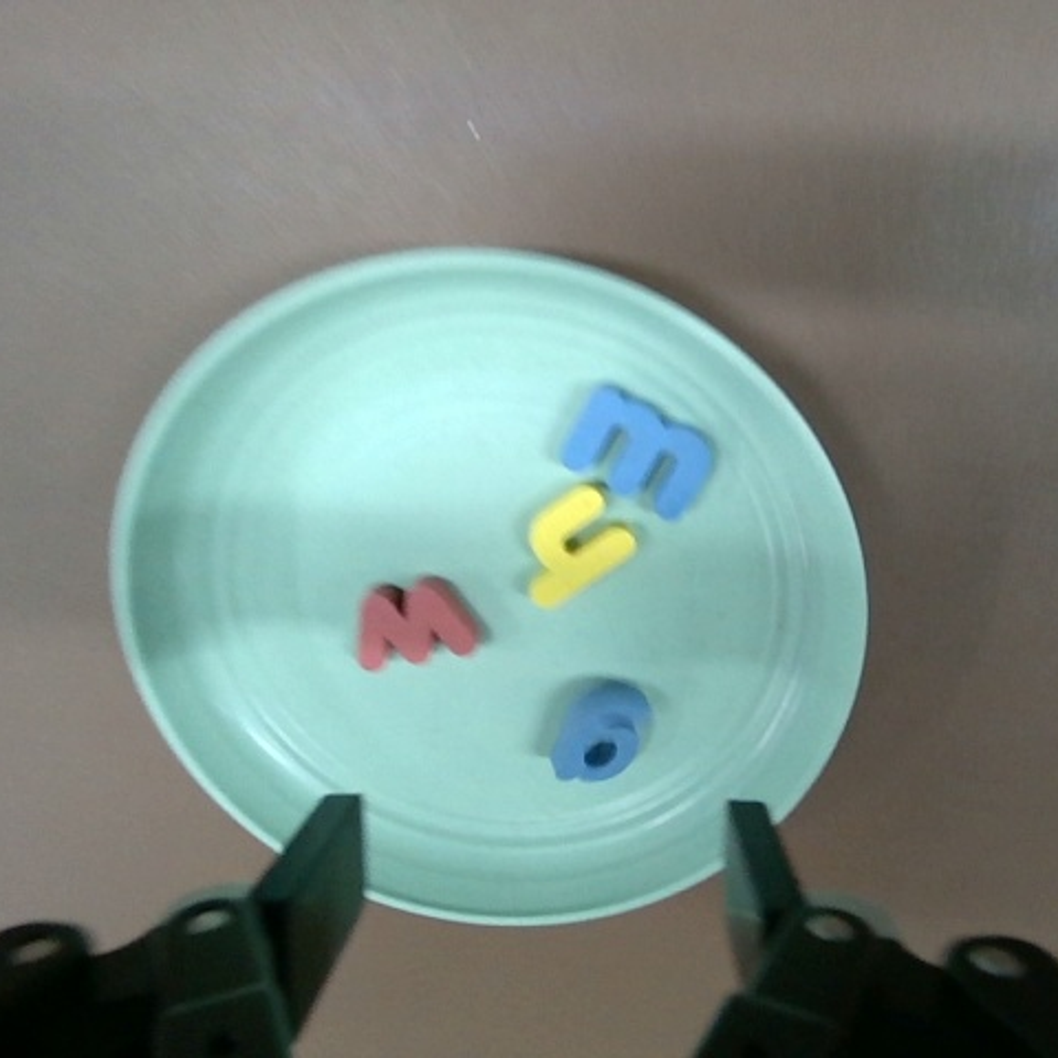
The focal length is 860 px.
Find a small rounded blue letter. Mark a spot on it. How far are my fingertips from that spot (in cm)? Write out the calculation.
Where the fingertips would meet: at (544, 861), depth ≈ 16.4 cm
Small rounded blue letter: at (600, 728), depth ≈ 25.4 cm
Ahead = object depth − fingertip depth = 25.4 − 16.4 = 9.0 cm
Right of the fingertips ≈ 1.1 cm
Down from the fingertips ≈ -0.6 cm
Distance = √(ahead² + right² + down²) = √(9.0² + 1.1² + (-0.6)²) = 9.1 cm
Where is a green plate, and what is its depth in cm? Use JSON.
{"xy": [219, 441], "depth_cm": 22.5}
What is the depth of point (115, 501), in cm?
24.7
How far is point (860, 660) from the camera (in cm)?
22.3
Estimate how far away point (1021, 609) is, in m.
0.246
